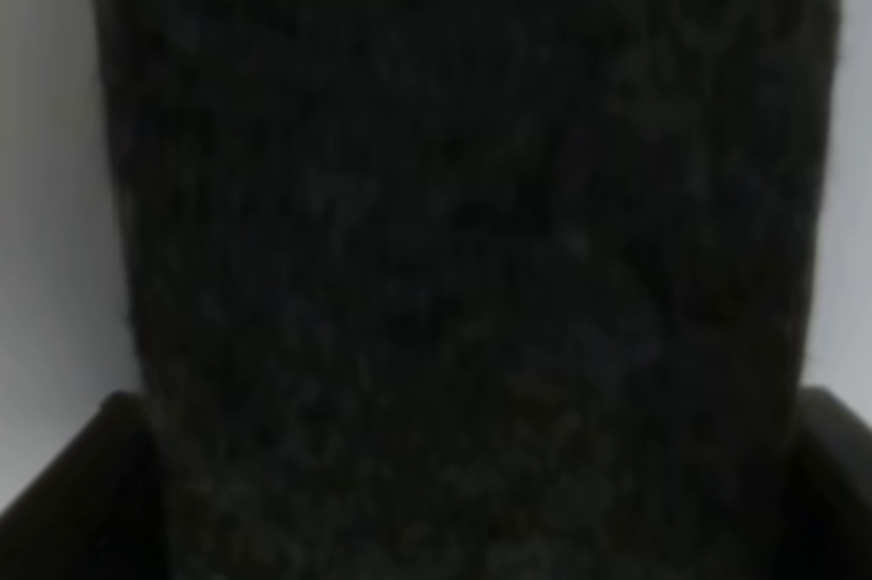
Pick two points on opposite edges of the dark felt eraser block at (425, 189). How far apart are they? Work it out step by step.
Real span ≈ 4.8 cm
Edge pixels: (120, 196), (820, 182)
Span in the image = √((820 - 120)² + (196 - 182)²) = 700 px
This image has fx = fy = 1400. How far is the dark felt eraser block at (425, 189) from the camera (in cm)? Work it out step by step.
Depth = focal length · real span / span in the image = 1400 · 4.8 / 700 = 9.6 cm
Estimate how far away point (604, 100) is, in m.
0.094
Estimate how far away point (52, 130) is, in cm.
11.2
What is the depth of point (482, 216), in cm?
9.6
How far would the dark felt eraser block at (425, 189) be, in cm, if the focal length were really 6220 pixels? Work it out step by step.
Depth = focal length · real span / span in the image = 6220 · 4.8 / 700 = 42.7 cm
